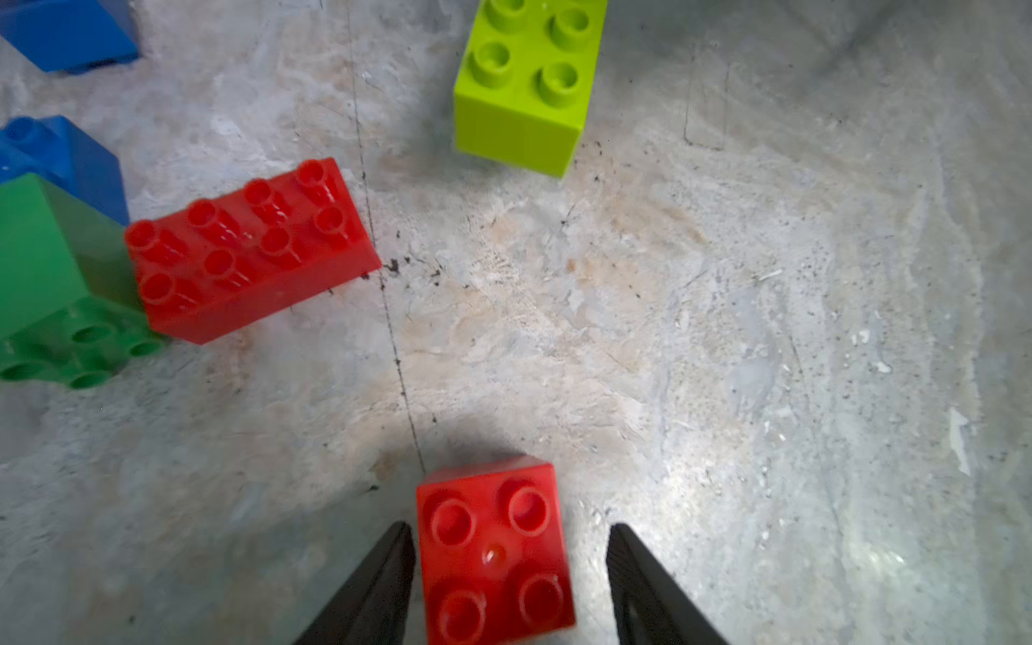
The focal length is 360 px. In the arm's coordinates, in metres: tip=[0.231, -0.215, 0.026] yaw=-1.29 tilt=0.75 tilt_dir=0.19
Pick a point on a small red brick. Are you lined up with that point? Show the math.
Small red brick: pixel (495, 553)
Going straight down, the gripper lands at: (509, 533)
Error right in the picture ~ -0.004 m
Error up in the picture ~ 0.000 m
Picture right, in the arm's axes = (cos(yaw), sin(yaw)) = (cos(-1.29), sin(-1.29)) = (0.277, -0.961)
Picture up, in the arm's axes = (-sin(yaw), cos(yaw)) = (0.961, 0.277)
Move = error right * picture right + error up * picture up = -0.004 * (0.277, -0.961) + 0.000 * (0.961, 0.277) = (-0.001, 0.004) m
New position = tip + move = (0.231, -0.215) + (-0.001, 0.004) = (0.230, -0.211) m
Length of the move = sqrt((-0.001)**2 + 0.004**2) = 0.004 m
Lined up (within 0.02 m)? 0.004 < 0.02, so yes
